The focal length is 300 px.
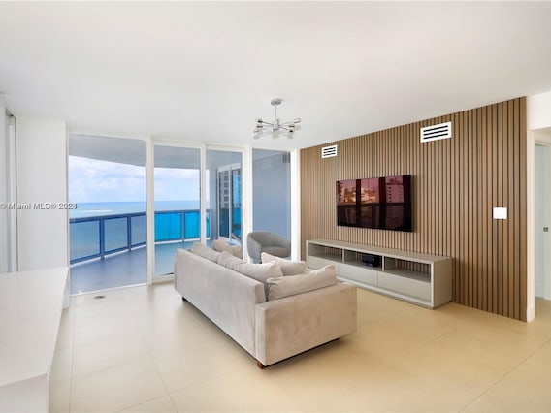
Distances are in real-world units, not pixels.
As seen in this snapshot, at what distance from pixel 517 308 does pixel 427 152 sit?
2209mm

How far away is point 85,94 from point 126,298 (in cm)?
281

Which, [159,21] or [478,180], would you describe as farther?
[478,180]

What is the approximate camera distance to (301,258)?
6811 millimetres

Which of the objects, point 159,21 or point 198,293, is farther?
point 198,293

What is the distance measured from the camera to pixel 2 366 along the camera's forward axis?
33.4 inches

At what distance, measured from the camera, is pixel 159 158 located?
17.6ft

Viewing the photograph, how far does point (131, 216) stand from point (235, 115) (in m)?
2.95

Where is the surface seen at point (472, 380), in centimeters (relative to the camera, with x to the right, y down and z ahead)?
(153, 136, 244)

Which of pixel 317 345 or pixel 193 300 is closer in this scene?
pixel 317 345

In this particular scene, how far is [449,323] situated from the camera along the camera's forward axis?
3.53 m

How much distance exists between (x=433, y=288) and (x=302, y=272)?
1914 millimetres

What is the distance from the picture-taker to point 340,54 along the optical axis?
242 centimetres

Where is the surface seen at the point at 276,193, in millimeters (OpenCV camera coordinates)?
(22, -299, 6988)

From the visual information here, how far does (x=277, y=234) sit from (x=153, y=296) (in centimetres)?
288

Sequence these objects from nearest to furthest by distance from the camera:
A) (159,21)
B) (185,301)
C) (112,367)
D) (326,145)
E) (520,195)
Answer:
(159,21)
(112,367)
(520,195)
(185,301)
(326,145)

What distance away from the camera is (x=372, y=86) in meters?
3.12

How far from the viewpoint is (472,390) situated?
7.59 feet

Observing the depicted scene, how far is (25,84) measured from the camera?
2.84m

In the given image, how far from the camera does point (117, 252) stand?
6.30 m

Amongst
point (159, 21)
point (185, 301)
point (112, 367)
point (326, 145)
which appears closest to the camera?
point (159, 21)

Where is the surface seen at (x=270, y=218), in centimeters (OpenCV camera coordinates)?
(-13, 28, 690)

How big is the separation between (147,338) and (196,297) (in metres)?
0.73
